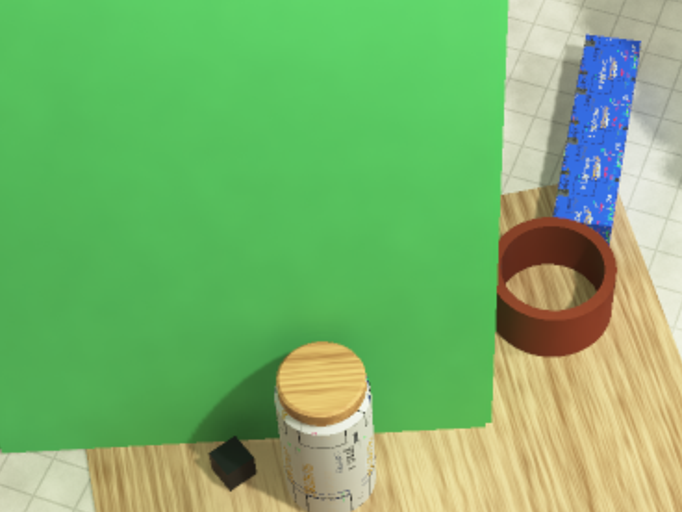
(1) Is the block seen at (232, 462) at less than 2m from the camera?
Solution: Yes.
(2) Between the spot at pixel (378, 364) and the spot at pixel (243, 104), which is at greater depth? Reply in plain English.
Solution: I'd go with the spot at pixel (378, 364).
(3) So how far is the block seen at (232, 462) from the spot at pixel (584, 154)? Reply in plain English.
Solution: It's about 0.37m.
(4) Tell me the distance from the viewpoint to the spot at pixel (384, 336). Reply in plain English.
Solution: I'd say 1.23m.
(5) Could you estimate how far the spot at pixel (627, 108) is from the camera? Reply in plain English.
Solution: Looks like 1.46m.
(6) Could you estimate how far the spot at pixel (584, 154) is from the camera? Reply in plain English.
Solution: Roughly 1.43m from the viewpoint.
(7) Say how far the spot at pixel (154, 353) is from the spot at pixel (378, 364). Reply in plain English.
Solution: They're about 0.15m apart.
